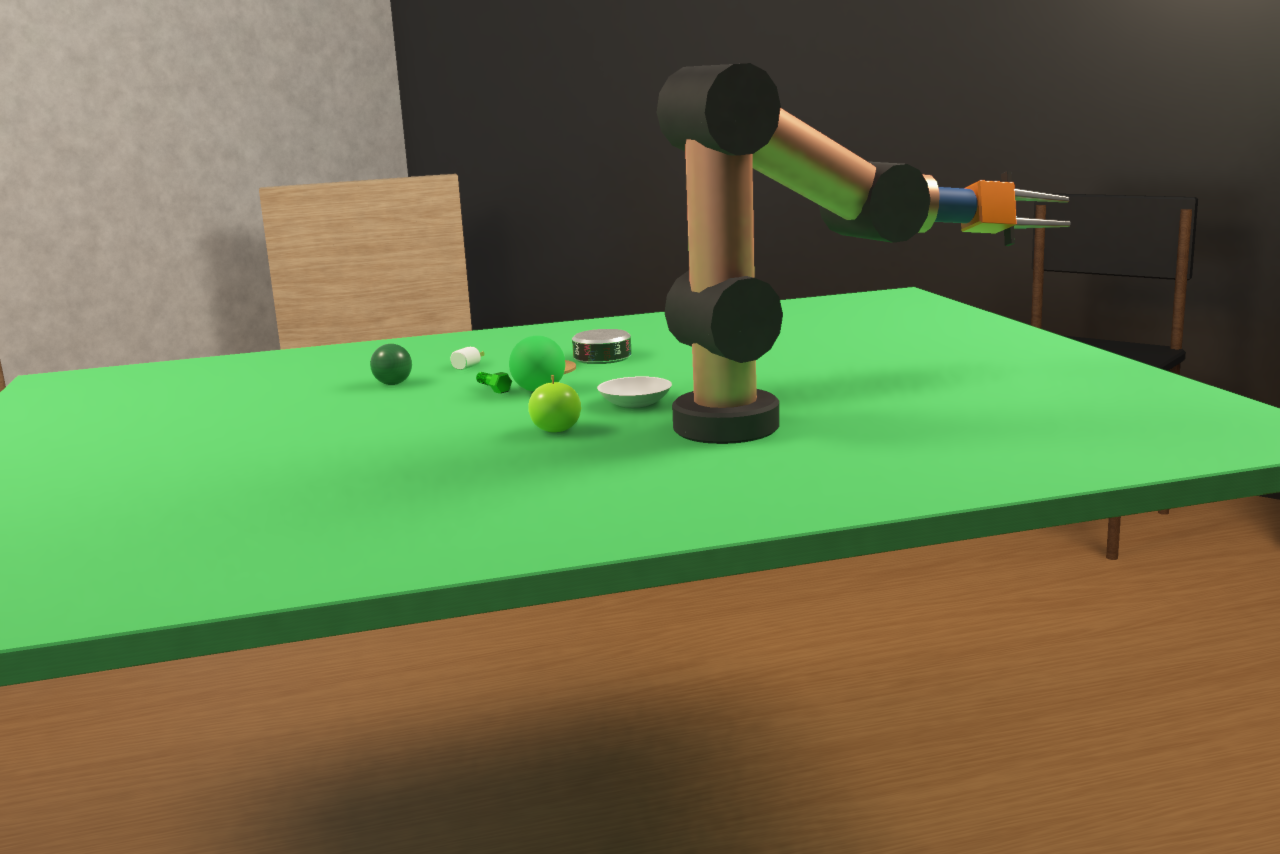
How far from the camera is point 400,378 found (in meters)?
1.647

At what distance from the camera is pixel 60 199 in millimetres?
4294

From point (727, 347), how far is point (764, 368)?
35.9cm

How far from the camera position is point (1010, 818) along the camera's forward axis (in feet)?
6.625

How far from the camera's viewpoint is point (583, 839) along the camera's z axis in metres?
2.023

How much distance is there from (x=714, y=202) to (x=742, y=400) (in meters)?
0.220

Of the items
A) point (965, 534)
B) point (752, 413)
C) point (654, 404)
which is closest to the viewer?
point (965, 534)

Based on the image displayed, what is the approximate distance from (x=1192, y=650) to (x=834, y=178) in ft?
5.507

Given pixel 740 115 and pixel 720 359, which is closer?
pixel 740 115

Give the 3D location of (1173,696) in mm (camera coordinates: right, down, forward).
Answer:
(1044, 528, 2370)

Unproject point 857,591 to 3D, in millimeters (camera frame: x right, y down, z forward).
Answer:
(523, 396, 2912)

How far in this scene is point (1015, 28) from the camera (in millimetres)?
3506

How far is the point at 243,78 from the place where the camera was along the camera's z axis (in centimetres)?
475.9

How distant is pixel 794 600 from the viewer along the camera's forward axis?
2881 mm

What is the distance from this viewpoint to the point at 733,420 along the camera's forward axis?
1.317m

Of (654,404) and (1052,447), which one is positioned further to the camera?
(654,404)

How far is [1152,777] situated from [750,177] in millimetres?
1430
